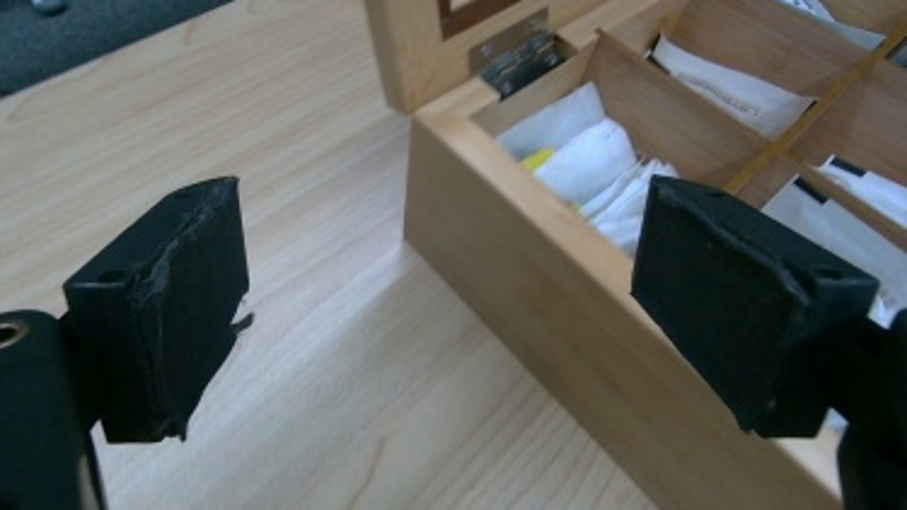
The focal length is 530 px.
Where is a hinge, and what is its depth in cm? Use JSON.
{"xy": [518, 56], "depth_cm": 18.0}
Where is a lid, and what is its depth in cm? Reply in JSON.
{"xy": [443, 6], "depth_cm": 15.5}
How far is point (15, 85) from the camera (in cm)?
116.6
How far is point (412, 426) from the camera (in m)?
0.182
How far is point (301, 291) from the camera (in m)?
0.209
